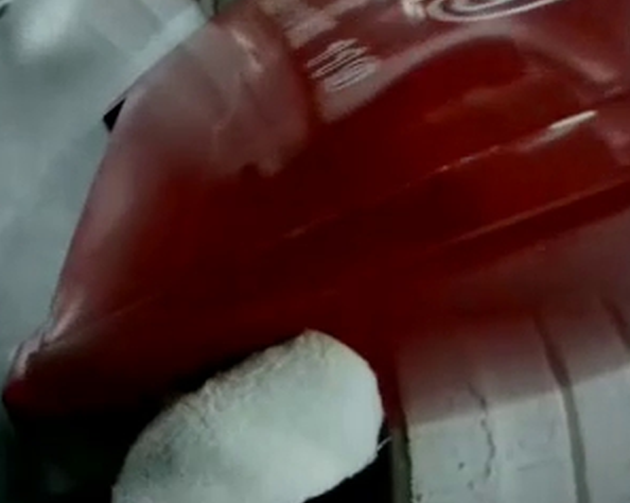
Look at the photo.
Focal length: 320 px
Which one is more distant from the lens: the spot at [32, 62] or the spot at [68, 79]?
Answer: Of the spot at [32, 62] and the spot at [68, 79], the more remote from the camera is the spot at [68, 79].
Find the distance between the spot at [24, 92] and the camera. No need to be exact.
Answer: The camera is separated from the spot at [24, 92] by 179 mm.
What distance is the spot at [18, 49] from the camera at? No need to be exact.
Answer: In this image, the depth of the spot at [18, 49] is roughly 186 mm.
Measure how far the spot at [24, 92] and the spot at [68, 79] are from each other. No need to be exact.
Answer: The distance from the spot at [24, 92] to the spot at [68, 79] is 63 mm.
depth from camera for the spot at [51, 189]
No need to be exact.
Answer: The spot at [51, 189] lies at roughly 167 mm from the camera.
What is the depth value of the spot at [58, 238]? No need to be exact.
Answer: The distance between the camera and the spot at [58, 238] comes out to 152 mm.
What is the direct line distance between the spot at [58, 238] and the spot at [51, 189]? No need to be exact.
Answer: The distance separating the spot at [58, 238] and the spot at [51, 189] is roughly 42 mm.
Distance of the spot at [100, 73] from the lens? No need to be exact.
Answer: The spot at [100, 73] lies at roughly 284 mm from the camera.
